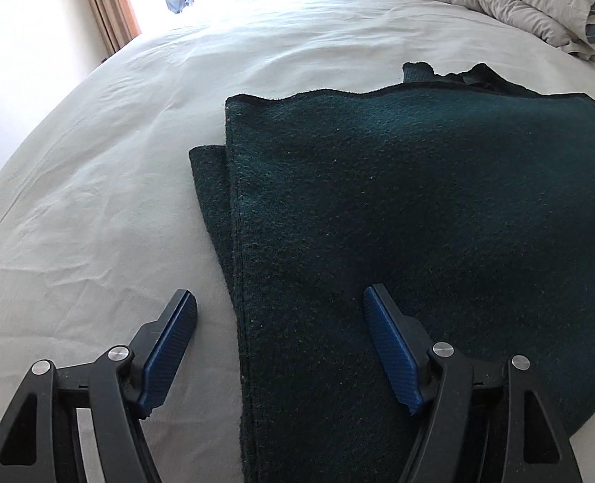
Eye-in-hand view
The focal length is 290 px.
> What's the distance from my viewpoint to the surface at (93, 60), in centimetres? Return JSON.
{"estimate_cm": 143.1}
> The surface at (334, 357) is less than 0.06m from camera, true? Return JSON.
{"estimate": false}
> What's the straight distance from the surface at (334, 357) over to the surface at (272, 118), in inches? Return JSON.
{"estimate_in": 6.4}
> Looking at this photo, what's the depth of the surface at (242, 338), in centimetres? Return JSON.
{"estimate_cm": 9.8}
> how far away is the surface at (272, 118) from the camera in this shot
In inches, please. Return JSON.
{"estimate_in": 7.6}
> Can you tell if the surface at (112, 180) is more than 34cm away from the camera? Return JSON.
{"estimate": false}
